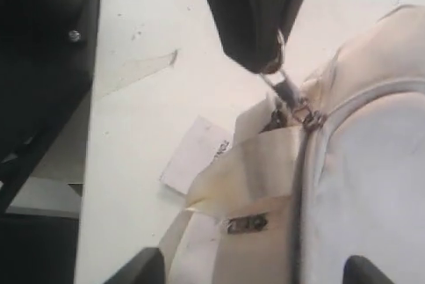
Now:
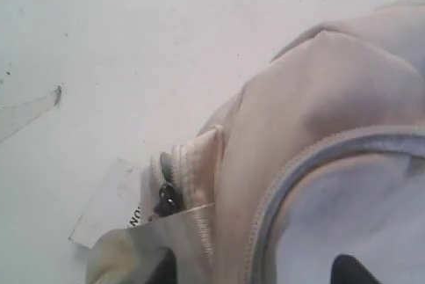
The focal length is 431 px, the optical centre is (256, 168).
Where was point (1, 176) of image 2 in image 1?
[121, 113]
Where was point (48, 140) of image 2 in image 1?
[161, 92]
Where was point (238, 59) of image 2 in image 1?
[326, 54]
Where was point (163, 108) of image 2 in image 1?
[255, 84]
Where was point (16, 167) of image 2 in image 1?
[133, 108]
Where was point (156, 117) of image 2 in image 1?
[248, 90]
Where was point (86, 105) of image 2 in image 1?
[194, 70]
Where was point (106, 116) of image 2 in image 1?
[208, 82]
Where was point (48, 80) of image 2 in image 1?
[169, 43]
